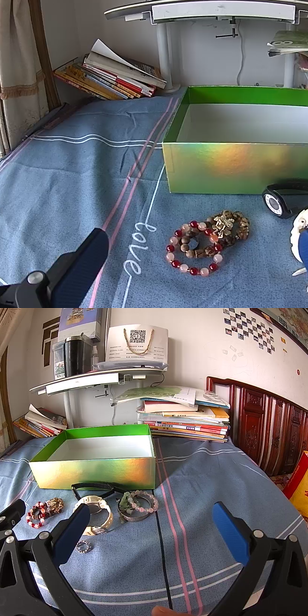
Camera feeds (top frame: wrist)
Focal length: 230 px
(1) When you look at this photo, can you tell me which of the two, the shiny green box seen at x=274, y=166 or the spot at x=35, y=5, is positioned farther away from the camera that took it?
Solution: The spot at x=35, y=5.
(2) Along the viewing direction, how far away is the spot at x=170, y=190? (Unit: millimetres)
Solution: 282 mm.
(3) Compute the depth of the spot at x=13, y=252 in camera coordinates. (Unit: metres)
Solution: 0.240 m.
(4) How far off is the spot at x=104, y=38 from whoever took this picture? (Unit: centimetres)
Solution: 67.7 cm.
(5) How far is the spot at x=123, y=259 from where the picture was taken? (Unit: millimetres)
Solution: 216 mm.
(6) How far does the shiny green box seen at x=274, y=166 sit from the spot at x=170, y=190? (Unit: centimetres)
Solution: 12.7 cm.
